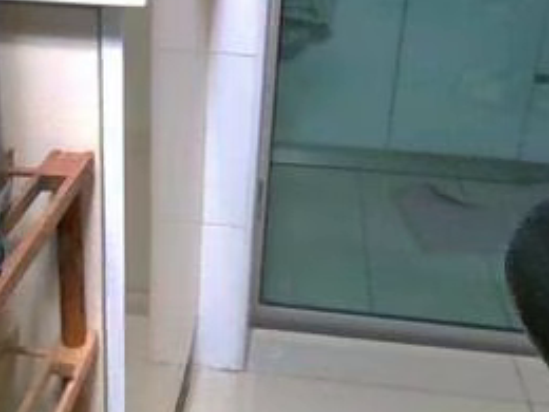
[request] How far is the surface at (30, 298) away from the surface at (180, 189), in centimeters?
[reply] Estimated: 33.9 centimeters.
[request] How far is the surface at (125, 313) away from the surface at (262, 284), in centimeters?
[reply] Estimated: 70.0 centimeters.
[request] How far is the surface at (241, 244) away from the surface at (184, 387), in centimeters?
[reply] Estimated: 23.3 centimeters.
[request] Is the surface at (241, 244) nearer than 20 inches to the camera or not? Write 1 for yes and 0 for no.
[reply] 0
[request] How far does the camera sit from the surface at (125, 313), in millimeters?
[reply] Its depth is about 789 millimeters.
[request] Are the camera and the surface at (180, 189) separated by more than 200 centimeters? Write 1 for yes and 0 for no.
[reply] 0
